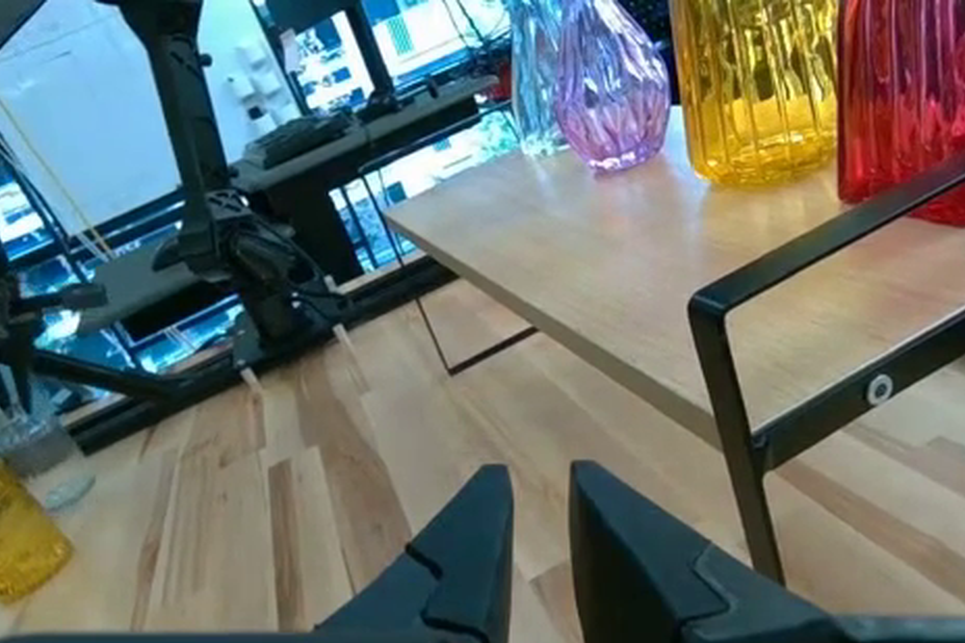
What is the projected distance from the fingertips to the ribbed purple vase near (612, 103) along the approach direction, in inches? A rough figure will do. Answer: 11
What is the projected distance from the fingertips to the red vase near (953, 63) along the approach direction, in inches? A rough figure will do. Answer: 4
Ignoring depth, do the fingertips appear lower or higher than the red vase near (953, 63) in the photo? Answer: lower
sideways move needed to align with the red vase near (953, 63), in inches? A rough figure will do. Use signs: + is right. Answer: +5
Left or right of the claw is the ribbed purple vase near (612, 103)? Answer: right
